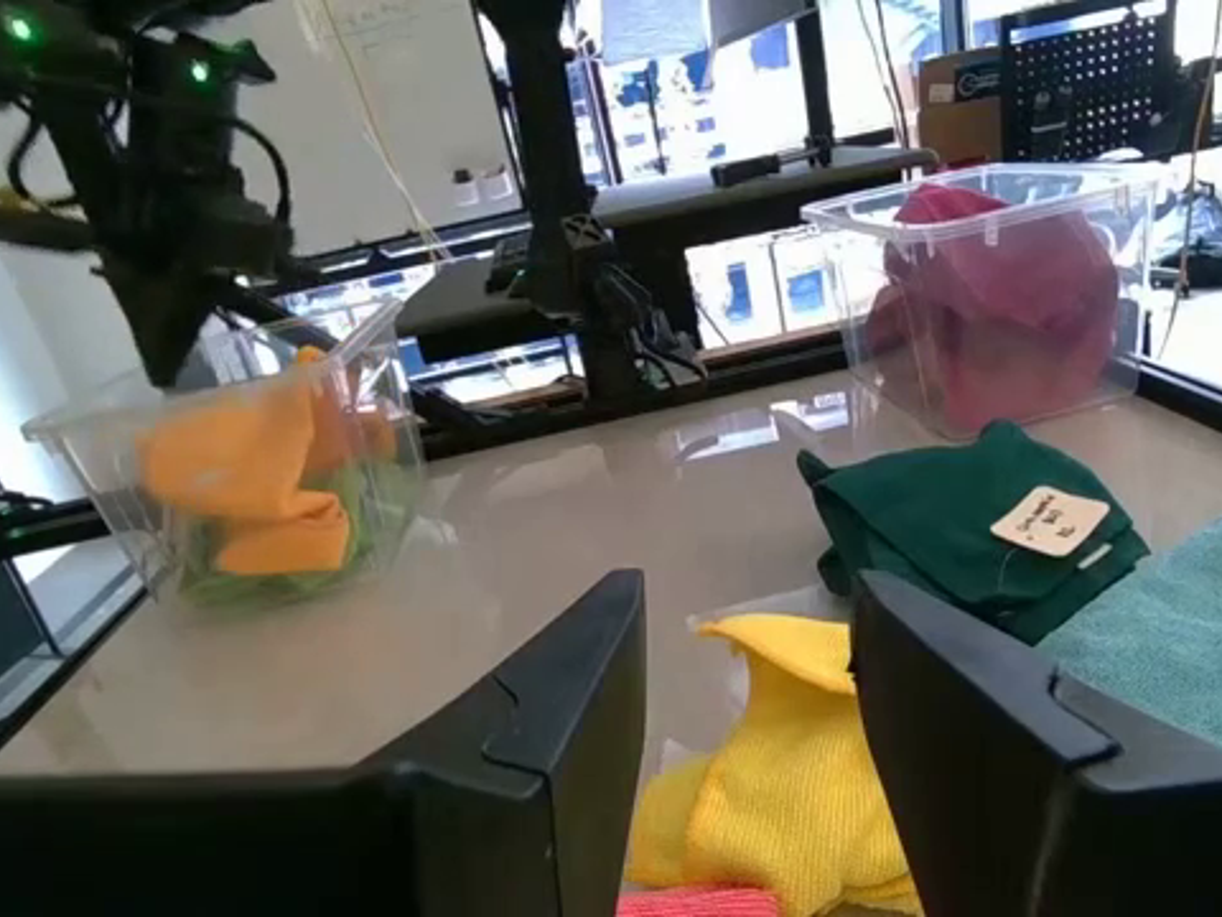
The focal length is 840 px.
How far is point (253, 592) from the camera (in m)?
0.541
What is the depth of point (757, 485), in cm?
56.8
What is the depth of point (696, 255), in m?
1.138
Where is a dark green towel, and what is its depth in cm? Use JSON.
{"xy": [910, 508], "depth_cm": 38.6}
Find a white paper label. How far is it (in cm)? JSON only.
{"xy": [1047, 526], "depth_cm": 36.2}
